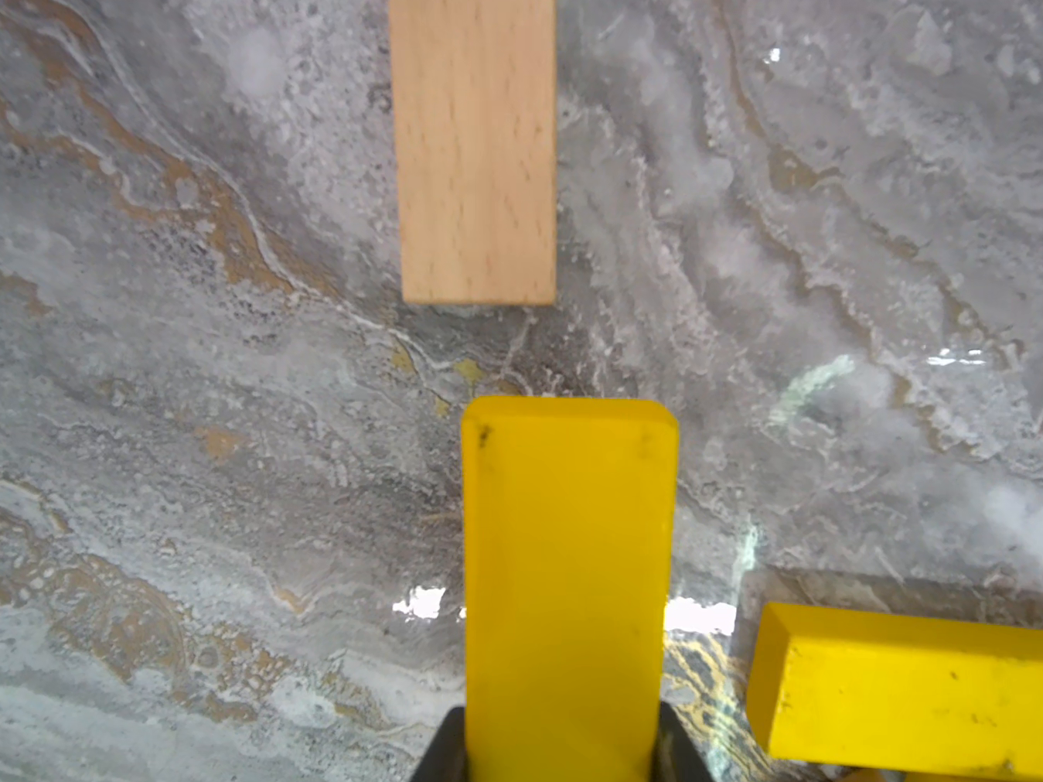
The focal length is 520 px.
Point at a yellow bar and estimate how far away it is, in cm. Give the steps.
Pixel: (566, 557)
Opposite edges: (467, 650), (662, 650)
Span in the image = 662 - 467 = 195 px
True span ≈ 2.8 cm
Depth = focal length × true span / span in the image = 520 × 2.8 / 195 = 7.5 cm
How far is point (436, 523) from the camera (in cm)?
12.3
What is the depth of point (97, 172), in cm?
10.9
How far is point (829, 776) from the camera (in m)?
0.135
